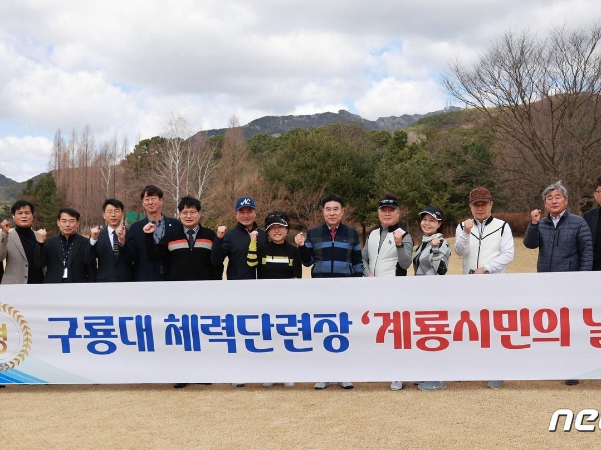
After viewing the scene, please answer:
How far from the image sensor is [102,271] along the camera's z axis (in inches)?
216

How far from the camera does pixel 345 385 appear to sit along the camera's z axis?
4.67 metres

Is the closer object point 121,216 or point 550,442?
point 550,442

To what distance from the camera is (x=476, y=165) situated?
2188cm

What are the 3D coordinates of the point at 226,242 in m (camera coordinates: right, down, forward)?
(-0.69, 0.17, 5.12)

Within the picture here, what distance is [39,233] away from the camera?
17.5 ft

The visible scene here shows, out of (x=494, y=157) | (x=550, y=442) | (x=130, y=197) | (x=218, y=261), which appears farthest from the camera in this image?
(x=130, y=197)

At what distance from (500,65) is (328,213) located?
17.4 metres

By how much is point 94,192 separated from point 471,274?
48770mm

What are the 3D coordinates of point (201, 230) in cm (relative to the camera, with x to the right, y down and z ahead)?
(-96, 5, 531)

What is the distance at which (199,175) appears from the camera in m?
36.4

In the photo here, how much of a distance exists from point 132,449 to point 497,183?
20087 millimetres

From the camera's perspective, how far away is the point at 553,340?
14.4 ft

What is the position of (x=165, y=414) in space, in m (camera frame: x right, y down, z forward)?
(-1.05, 1.47, 4.24)

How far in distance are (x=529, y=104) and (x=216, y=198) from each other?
740 inches

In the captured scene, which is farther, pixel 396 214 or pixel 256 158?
pixel 256 158

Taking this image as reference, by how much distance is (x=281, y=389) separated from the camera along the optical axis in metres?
4.76

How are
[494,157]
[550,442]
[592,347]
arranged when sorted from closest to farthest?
[550,442], [592,347], [494,157]

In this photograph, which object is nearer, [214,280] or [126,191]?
[214,280]

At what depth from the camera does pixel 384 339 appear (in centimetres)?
453

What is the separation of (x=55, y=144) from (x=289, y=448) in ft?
193

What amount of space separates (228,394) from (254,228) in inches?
61.6

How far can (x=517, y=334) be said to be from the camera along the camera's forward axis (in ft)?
14.4
